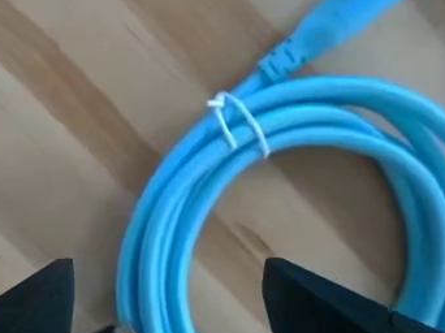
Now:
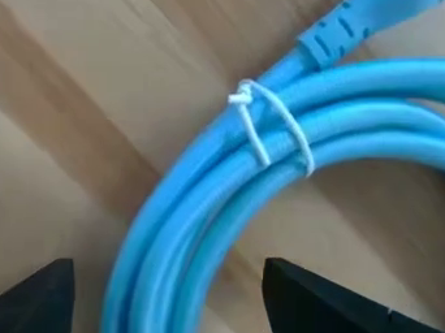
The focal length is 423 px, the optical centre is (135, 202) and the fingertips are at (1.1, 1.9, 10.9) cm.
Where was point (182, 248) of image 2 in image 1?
[177, 210]
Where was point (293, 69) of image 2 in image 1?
[255, 83]
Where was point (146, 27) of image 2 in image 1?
[151, 55]
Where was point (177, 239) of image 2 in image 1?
[172, 204]
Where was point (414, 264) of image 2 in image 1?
[356, 232]
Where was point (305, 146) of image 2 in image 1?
[261, 136]
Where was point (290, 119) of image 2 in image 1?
[251, 117]
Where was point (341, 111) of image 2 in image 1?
[286, 112]
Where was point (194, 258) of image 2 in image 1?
[185, 219]
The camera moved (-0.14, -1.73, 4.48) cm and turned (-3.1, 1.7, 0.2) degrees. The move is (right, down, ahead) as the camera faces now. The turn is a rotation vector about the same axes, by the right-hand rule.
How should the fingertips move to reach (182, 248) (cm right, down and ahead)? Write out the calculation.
In image 1: (177, 210)
Lens distortion: small
With the camera's turn undone = (177, 210) rotated by (3.1, -1.7, -0.2) degrees = (164, 187)
Disparity in y = 187 - 248 = -61 px
Pixels from centre = 187 - 202 = -15 px
Depth = (focal length × move down - pixels from centre × move ahead) / disparity = (423 × (-1.73) - (-15) × 4.48) / (-61) = (-731.79 - (-67.2)) / (-61) = -664.59 / (-61) = 10.9 cm
Right of the camera = (x - centre x) × depth / focal length = (182 - 135) × 10.9 / 423 = 1.2 cm
Down from the camera = (y - centre y) × depth / focal length = (248 - 202) × 10.9 / 423 = 1.2 cm
From the fingertips = (right, down, depth) - fingertips = (1.2, 1.2, 10.9) - (1.1, 1.9, 10.9) = (0.1, -0.7, 0.0) cm
Would the fingertips close on that exact spot? yes
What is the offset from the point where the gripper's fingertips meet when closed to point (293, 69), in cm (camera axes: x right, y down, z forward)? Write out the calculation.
In image 1: (255, 83)
Lens distortion: small
With the camera's turn undone = (255, 83) rotated by (3.1, -1.7, -0.2) degrees = (243, 59)
Disparity in x = 243 - 293 = -50 px
Pixels from centre = 243 - 135 = 108 px
Depth = (focal length × move right - pixels from centre × move ahead) / disparity = (423 × (-0.14) - 108 × 4.48) / (-50) = (-59.22 - 483.84) / (-50) = -543.06 / (-50) = 10.9 cm
Right of the camera = (x - centre x) × depth / focal length = (293 - 135) × 10.9 / 423 = 4.1 cm
Down from the camera = (y - centre y) × depth / focal length = (69 - 202) × 10.9 / 423 = -3.4 cm
From the fingertips = (right, down, depth) - fingertips = (4.1, -3.4, 10.9) - (1.1, 1.9, 10.9) = (3.0, -5.3, 0.0) cm
Would the fingertips close on that exact spot? no
